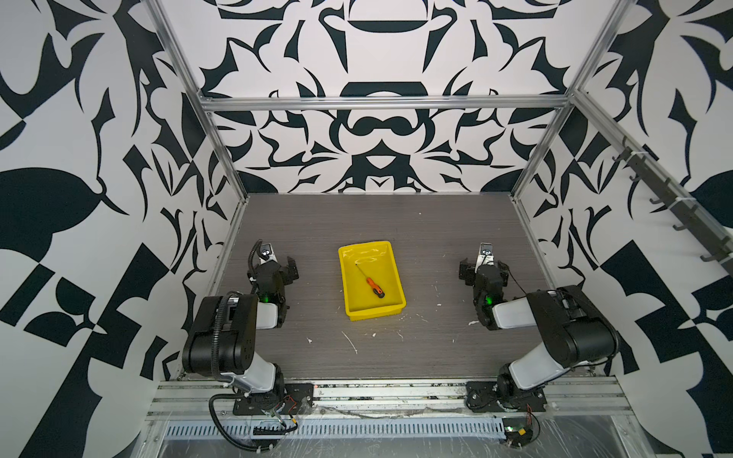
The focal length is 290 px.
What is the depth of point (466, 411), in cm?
73.9
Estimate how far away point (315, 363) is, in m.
0.819
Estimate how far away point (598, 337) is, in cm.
46.5
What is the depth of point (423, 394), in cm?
76.6
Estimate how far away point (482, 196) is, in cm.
125.4
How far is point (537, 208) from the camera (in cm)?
114.3
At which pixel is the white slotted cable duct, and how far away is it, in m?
(466, 428), 0.716 m
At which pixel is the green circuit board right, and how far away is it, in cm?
(518, 433), 71.3 cm
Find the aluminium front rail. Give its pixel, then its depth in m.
(602, 397), 0.765 m
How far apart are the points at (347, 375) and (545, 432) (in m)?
0.506
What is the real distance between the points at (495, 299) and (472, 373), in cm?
23.0
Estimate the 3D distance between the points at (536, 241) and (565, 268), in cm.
18.5
